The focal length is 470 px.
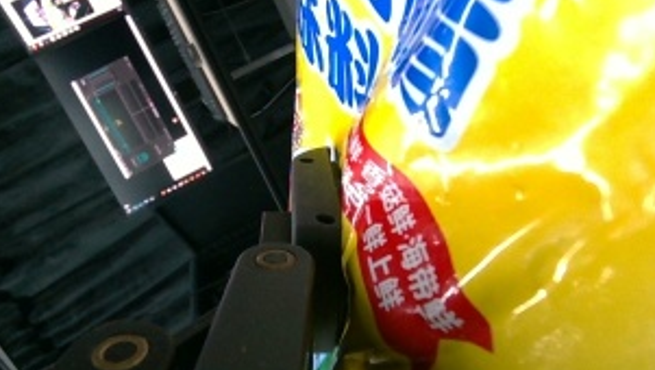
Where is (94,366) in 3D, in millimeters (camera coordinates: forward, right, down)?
(57, -29, 23)

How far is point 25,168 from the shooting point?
6.616 feet

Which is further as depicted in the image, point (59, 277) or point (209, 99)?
point (59, 277)

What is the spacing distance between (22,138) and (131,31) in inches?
31.42

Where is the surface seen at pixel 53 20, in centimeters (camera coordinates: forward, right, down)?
(155.5, -93.3, -55.9)

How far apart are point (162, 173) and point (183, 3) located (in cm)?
71.7

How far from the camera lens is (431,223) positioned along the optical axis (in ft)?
0.221

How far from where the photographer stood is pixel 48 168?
2.040m

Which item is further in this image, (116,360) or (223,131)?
(223,131)

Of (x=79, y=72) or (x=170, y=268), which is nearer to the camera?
(x=79, y=72)

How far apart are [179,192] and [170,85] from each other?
15.93 inches

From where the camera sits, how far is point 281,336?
6.3 centimetres

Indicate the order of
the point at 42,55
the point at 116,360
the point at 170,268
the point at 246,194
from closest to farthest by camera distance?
the point at 116,360 < the point at 42,55 < the point at 246,194 < the point at 170,268

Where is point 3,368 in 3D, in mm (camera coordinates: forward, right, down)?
(2100, -1508, 856)

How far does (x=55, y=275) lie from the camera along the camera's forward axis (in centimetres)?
212.6

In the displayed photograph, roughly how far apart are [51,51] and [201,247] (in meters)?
0.980

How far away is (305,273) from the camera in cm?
7.7

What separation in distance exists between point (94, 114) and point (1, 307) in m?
1.134

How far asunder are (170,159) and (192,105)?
0.222 meters

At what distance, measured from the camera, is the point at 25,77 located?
1951 millimetres

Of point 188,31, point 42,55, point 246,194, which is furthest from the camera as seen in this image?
point 246,194

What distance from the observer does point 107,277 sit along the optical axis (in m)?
2.181

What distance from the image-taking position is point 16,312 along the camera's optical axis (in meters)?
2.110
